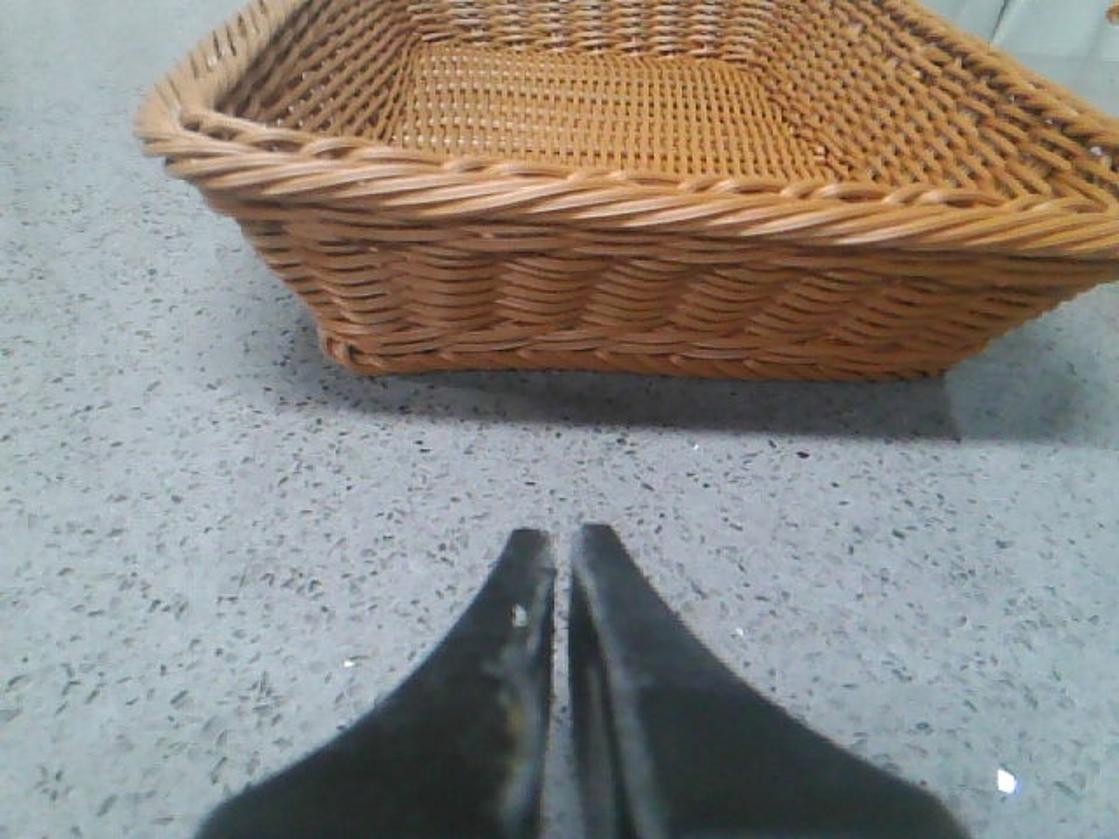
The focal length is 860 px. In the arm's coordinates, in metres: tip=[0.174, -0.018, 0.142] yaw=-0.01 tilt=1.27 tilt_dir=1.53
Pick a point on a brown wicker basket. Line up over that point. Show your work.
Brown wicker basket: at (705, 187)
Going straight down, the gripper lands at: (525, 783)
Error right in the picture ≈ 0.028 m
Error up in the picture ≈ 0.095 m
Picture right, in the arm's axes = (cos(yaw), sin(yaw)) = (cos(-0.01), sin(-0.01)) = (1.000, -0.010)
Picture up, in the arm's axes = (-sin(yaw), cos(yaw)) = (0.010, 1.000)
Move = error right * picture right + error up * picture up = 0.028 * (1.000, -0.010) + 0.095 * (0.010, 1.000) = (0.029, 0.095) m
New position = tip + move = (0.174, -0.018) + (0.029, 0.095) = (0.203, 0.077) m
Distance to move = sqrt(0.029^2 + 0.095^2) = 0.099 m
Lined up before moving (within 0.02 m)? 0.099 >= 0.02, so no
